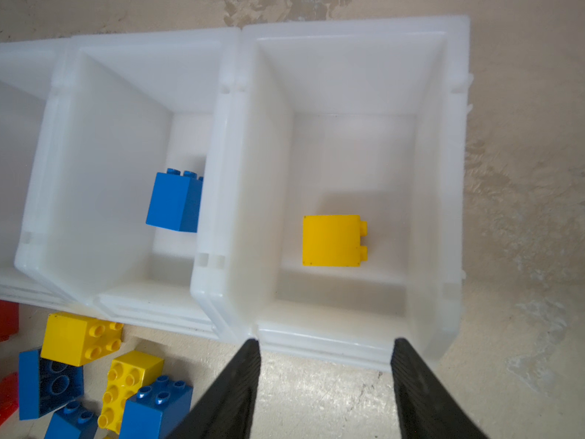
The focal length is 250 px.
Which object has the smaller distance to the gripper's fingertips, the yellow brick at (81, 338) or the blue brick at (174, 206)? The blue brick
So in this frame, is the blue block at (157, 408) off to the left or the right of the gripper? Left
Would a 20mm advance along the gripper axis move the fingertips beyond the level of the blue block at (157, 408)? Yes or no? No
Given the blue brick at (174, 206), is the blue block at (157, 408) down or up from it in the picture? Down
